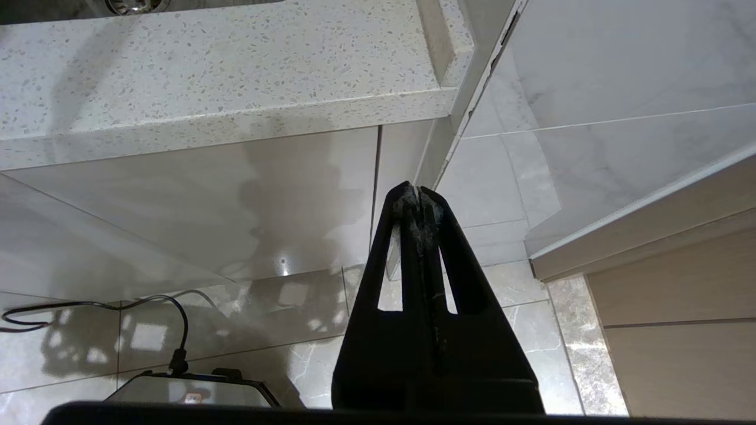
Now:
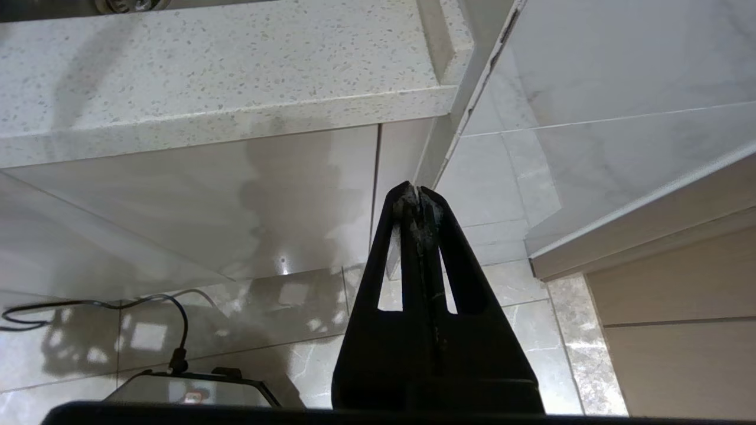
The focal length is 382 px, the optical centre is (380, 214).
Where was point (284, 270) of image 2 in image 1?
[284, 271]
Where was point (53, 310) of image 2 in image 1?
[53, 311]
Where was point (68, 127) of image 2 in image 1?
[68, 129]
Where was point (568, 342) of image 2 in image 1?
[568, 343]
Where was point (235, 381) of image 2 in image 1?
[235, 381]
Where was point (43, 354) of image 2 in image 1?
[43, 355]
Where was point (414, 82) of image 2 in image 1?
[415, 84]
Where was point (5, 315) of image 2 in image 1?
[4, 316]
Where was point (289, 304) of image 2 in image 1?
[289, 304]
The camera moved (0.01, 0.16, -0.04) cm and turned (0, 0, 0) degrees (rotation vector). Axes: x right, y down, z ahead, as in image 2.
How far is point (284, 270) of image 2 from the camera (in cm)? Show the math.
Same point in image 1: (284, 271)
Lens distortion: small
Without the rotation = (284, 271) rotated by (0, 0, 0) degrees = (284, 271)
Shift in y = 271 − 270 = 1 px, too small to triangulate
Depth ≈ 94.3 cm
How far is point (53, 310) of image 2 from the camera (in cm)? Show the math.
Same point in image 1: (53, 311)
Lens distortion: small
Without the rotation = (53, 311) rotated by (0, 0, 0) degrees = (53, 311)
Shift in y = 311 − 310 = 1 px, too small to triangulate
Depth ≈ 96.5 cm
